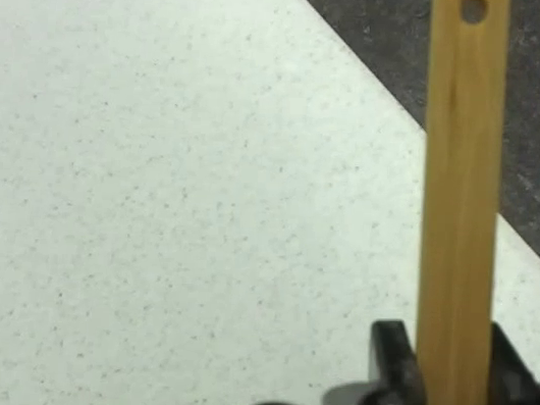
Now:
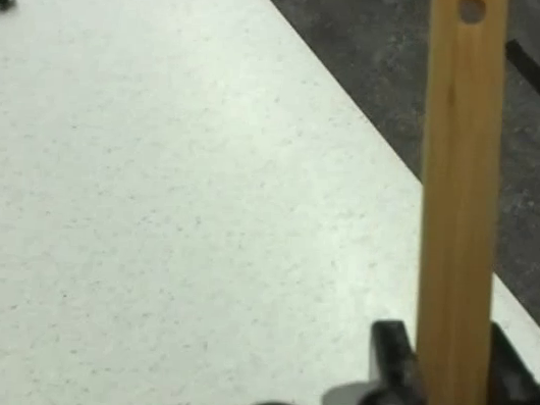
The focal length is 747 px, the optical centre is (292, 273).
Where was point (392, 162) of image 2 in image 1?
[382, 99]
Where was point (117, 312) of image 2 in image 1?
[117, 307]
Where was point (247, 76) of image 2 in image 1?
[211, 10]
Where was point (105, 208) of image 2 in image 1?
[84, 190]
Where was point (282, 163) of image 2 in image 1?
[264, 115]
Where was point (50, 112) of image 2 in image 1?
[6, 81]
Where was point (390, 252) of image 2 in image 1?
[391, 208]
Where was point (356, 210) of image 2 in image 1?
[349, 163]
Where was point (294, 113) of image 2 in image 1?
[269, 52]
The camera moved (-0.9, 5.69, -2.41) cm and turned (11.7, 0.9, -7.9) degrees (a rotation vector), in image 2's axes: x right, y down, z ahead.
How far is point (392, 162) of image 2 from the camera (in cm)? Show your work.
Match in image 1: (382, 99)
Lens distortion: small
With the camera's turn undone = (382, 99) rotated by (-11.7, -0.9, 7.9) degrees = (380, 267)
Shift in y = 267 - 162 = 105 px
Pixels from centre = 267 - 273 = -6 px
Depth = (focal length * move down - pixels from centre * move ahead) / shift = (747 * 5.69 - (-6) * (-2.41)) / 105 = (4250.43 - 14.46) / 105 = 4235.97 / 105 = 40.3 cm
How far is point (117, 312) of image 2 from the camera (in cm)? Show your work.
Match in image 1: (117, 307)
Lens distortion: small
With the camera's turn undone = (117, 307) rotated by (-11.7, -0.9, 7.9) degrees = (86, 437)
Shift in y = 437 - 312 = 125 px
Pixels from centre = 437 - 273 = 164 px
Depth = (focal length * move down - pixels from centre * move ahead) / shift = (747 * 5.69 - 164 * (-2.41)) / 125 = (4250.43 - (-395.24)) / 125 = 4645.67 / 125 = 37.2 cm
